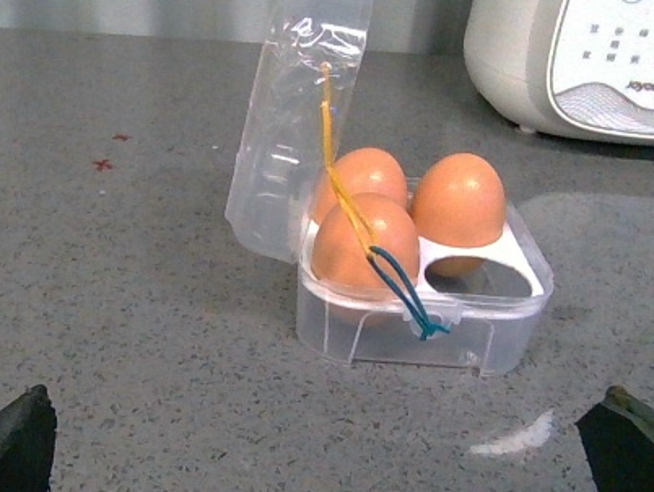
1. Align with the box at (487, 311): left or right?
Right for the box at (487, 311).
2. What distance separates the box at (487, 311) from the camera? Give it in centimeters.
Its depth is about 23.4 cm.
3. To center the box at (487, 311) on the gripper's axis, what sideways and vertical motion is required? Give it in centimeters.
Go 7.3 cm right and 5.9 cm down.
